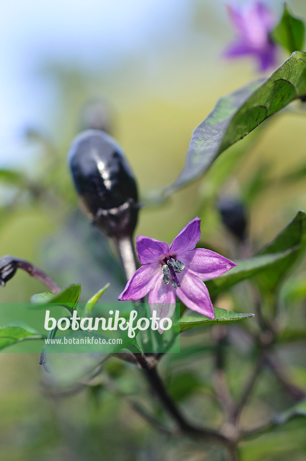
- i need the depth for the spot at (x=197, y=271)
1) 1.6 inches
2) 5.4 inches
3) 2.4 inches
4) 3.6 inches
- 4
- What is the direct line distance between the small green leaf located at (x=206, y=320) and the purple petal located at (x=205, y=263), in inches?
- 0.4 inches
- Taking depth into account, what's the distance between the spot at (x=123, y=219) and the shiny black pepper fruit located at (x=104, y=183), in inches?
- 0.3 inches
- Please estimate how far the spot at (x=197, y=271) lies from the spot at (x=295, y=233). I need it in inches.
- 0.9 inches
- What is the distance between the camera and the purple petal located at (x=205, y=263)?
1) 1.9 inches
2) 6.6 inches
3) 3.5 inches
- 3
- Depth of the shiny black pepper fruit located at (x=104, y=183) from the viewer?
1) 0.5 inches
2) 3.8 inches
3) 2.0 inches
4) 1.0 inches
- 2
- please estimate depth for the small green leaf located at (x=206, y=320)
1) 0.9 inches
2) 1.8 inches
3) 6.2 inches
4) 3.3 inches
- 4
